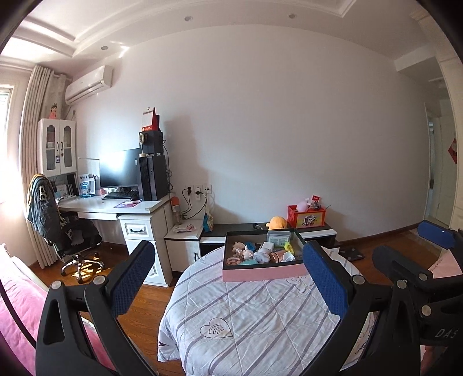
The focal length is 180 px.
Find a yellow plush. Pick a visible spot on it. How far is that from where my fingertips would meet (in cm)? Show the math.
Where the fingertips would meet: at (227, 236), depth ≈ 13.1 cm
Yellow plush: at (277, 222), depth ≈ 143.3 cm
Ahead = object depth - fingertip depth = 143.3 - 13.1 = 130.2 cm
Right of the fingertips ≈ 41.7 cm
Down from the fingertips ≈ 23.5 cm
Distance = sqrt(ahead^2 + right^2 + down^2) = sqrt(130.2^2 + 41.7^2 + 23.5^2) = 138.7 cm
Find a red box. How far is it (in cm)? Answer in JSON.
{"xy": [311, 218], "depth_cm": 148.8}
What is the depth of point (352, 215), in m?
1.675
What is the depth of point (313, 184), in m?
1.643
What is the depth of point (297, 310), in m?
0.333
